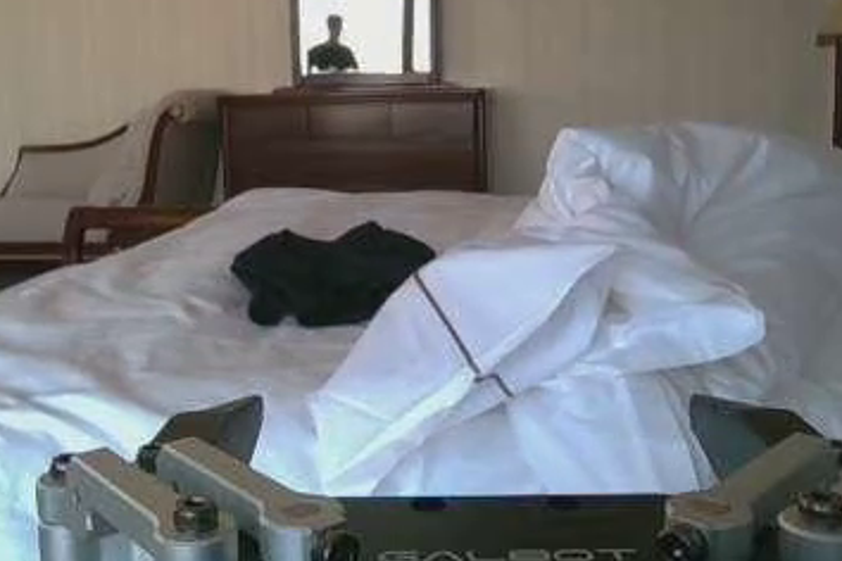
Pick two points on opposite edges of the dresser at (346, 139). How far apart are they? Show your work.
Physical span ≈ 110.1 cm
Edge pixels: (225, 142), (487, 137)
Apparent span = √((487 − 225)² + (142 − 137)²) = 262 px
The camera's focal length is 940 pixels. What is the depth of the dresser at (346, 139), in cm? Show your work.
Depth = focal length × physical span / apparent span = 940 × 110.1 / 262 = 395.0 cm
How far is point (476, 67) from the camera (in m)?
4.299
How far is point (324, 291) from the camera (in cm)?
119.4
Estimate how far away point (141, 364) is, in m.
0.964
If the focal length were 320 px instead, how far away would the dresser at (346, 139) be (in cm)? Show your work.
Depth = focal length × physical span / apparent span = 320 × 110.1 / 262 = 134.5 cm
